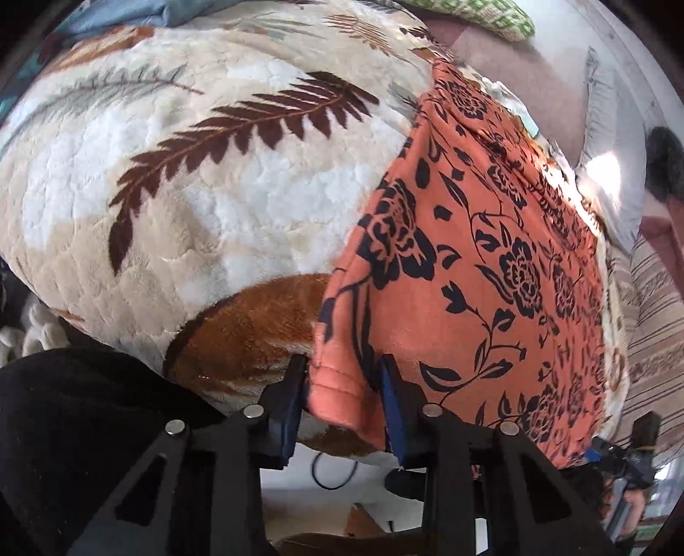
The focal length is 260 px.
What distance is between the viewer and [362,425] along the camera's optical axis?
0.310 ft

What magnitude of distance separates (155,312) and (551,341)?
0.307m

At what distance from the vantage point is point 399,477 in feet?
1.592

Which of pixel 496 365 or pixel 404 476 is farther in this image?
pixel 404 476

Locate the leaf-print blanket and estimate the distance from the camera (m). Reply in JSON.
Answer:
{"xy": [205, 179], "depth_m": 0.109}

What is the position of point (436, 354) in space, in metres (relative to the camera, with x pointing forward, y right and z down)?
(0.136, 0.053, 0.034)

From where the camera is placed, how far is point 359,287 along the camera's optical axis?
112mm

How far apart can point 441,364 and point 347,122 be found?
17.1 cm

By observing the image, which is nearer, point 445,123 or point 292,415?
point 292,415

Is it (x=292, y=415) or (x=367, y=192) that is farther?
(x=367, y=192)

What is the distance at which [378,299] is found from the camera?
0.405 feet

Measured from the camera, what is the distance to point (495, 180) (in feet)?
0.680

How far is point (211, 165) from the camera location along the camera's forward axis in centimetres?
11.2

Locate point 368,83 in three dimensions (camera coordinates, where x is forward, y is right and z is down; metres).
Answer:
(0.193, 0.027, -0.204)

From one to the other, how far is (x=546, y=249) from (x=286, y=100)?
0.954 feet

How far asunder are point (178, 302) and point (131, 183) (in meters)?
0.070

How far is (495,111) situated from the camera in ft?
0.899

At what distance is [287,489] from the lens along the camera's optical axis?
17.65 inches
